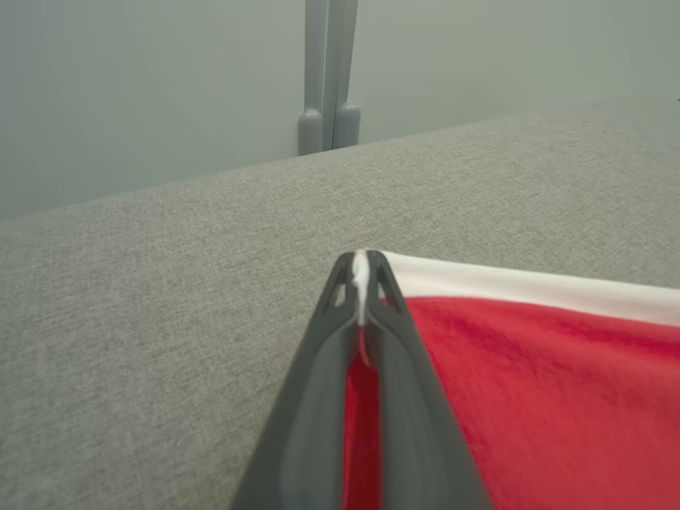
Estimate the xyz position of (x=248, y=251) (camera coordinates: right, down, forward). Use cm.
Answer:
(-4.3, -0.2, 16.2)

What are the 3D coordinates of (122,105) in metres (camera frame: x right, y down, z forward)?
(-0.253, -0.174, 0.398)

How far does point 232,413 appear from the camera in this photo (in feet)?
0.362

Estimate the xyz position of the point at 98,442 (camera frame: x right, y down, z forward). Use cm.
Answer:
(-7.1, 5.5, 10.2)

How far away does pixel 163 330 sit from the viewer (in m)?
0.129

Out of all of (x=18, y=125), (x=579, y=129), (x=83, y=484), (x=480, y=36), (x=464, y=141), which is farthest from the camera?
(x=480, y=36)

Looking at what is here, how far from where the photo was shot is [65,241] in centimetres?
16.3

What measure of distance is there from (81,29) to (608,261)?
48.6 centimetres

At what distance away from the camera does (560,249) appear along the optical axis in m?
0.178

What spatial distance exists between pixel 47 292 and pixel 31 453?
0.065m

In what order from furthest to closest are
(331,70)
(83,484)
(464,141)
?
(331,70) → (464,141) → (83,484)

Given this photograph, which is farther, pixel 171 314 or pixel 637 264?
pixel 637 264

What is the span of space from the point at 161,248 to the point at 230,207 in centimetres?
4.2

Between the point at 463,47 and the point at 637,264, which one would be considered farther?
the point at 463,47

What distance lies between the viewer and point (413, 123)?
616 millimetres

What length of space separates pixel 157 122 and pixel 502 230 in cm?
42.7

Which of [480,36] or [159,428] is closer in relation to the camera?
[159,428]

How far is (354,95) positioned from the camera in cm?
53.3

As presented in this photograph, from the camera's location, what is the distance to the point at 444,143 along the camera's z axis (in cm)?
26.8

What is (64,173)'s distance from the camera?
418 mm

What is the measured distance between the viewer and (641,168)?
0.865 feet

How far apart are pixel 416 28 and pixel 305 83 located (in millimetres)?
187

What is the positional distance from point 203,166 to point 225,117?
79 millimetres
